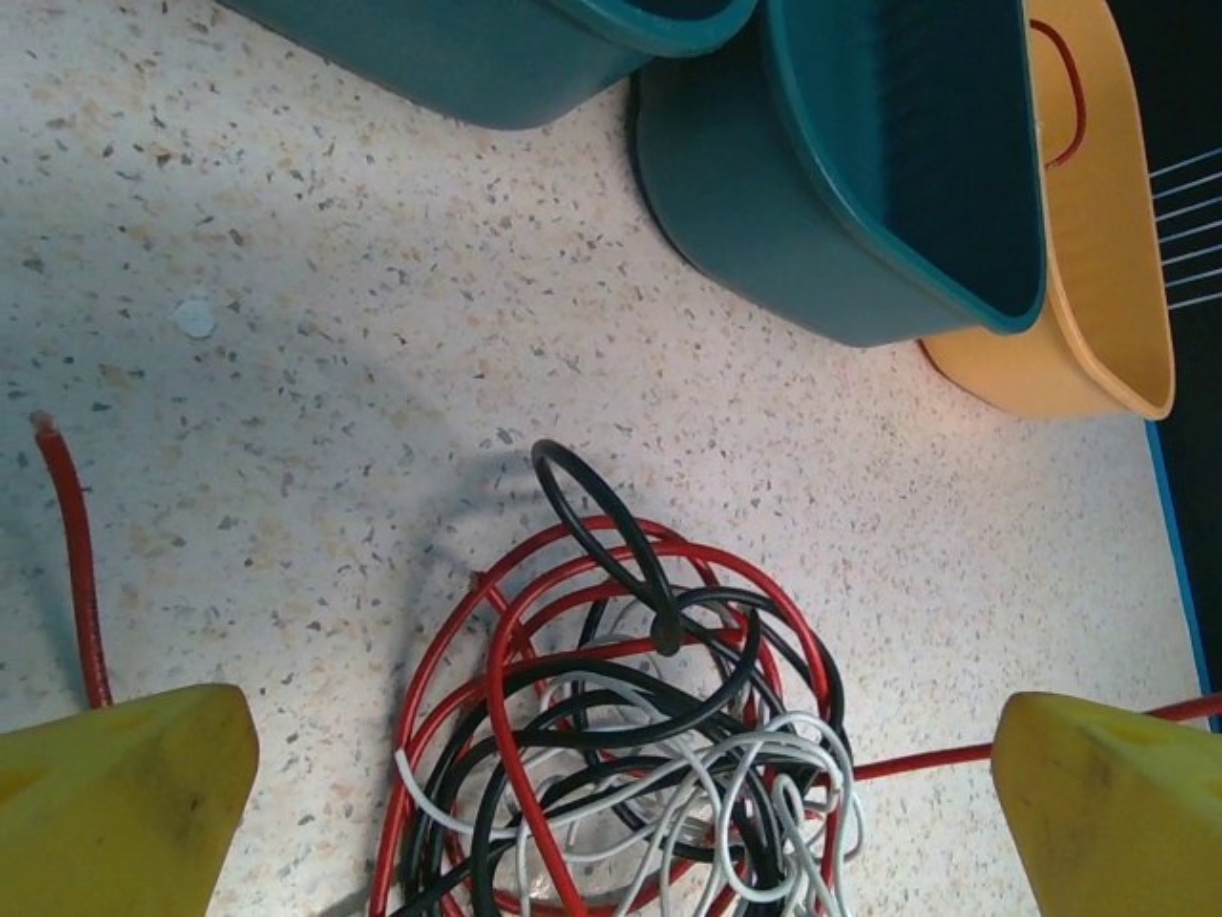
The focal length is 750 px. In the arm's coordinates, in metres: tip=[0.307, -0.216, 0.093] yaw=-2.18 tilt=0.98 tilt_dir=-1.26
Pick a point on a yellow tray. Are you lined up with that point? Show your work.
Yellow tray: at (1104, 253)
Spot straight below the gripper: (357, 695)
Error right in the image ≈ 0.379 m
Error up in the image ≈ 0.221 m
Image right, in the arm's axes = (cos(yaw), sin(yaw)) = (cos(-2.18), sin(-2.18)) = (-0.572, -0.820)
Image up, in the arm's axes = (-sin(yaw), cos(yaw)) = (0.820, -0.572)
Move = error right × image right + error up × image up = 0.379 × (-0.572, -0.820) + 0.221 × (0.820, -0.572) = (-0.036, -0.437) m
Target = tip + move = (0.307, -0.216) + (-0.036, -0.437) = (0.271, -0.653) m
Length of the move = √((-0.036)² + (-0.437)²) = 0.438 m
Lined up (within 0.02 m)? 0.438 ≥ 0.02, so no
